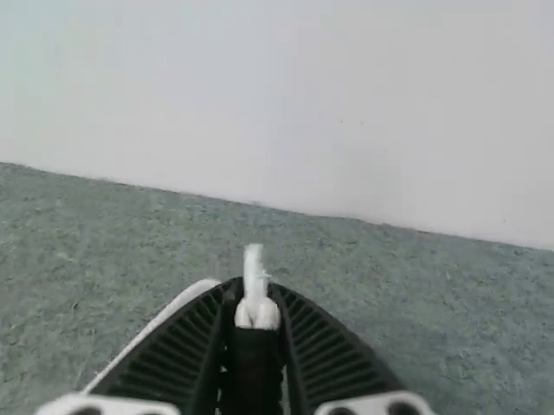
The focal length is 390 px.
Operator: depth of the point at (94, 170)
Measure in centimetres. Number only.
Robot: 51.2
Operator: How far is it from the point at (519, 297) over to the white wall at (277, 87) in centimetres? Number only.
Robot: 33.5
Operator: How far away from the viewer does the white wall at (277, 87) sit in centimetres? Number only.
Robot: 40.0
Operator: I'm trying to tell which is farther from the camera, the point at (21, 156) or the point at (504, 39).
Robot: point at (21, 156)
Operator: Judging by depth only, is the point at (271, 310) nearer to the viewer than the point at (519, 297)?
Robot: yes
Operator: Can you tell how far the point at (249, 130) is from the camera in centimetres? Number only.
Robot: 43.7
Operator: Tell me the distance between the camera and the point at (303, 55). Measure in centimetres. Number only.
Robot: 37.6
